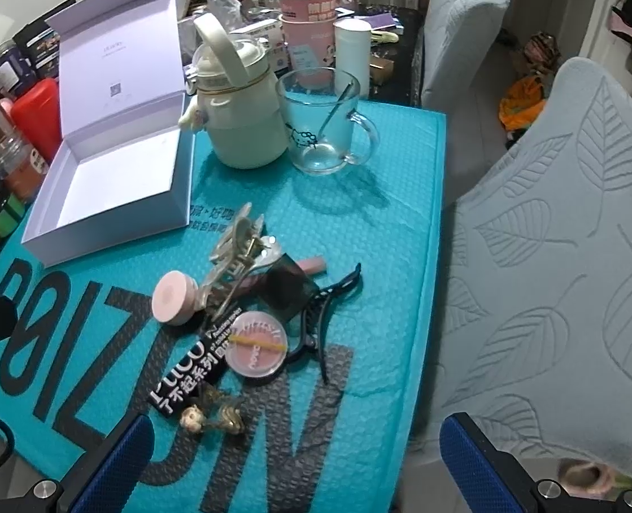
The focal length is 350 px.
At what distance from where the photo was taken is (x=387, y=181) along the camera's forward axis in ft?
1.315

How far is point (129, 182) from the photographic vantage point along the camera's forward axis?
17.00 inches

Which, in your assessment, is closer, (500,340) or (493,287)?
(500,340)

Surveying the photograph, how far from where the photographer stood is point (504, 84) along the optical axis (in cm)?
195.7

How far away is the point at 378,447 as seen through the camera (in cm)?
23.9

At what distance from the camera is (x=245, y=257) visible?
296 millimetres

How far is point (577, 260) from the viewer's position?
266mm

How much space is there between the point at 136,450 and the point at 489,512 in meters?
0.104

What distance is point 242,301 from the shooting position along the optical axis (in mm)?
303

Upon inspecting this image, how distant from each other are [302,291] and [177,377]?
129 millimetres

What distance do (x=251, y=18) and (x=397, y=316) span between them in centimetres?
60.6

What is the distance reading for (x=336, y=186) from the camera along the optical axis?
1.315ft

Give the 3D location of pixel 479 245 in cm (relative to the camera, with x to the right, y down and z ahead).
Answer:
(21.8, -2.0, 43.1)

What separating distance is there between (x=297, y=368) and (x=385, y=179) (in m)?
0.242

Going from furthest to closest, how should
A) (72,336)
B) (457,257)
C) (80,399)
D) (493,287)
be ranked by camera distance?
(457,257)
(493,287)
(72,336)
(80,399)

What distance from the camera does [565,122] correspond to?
31.8cm

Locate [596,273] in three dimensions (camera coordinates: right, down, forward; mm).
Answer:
(252, 3, 238)

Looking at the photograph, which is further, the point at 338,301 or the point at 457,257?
the point at 457,257

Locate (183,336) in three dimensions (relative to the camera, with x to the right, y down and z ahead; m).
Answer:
(-0.126, 0.073, 0.306)

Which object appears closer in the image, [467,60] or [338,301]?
[338,301]

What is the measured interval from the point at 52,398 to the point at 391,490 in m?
0.348

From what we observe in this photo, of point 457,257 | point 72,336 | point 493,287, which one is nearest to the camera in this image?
point 72,336
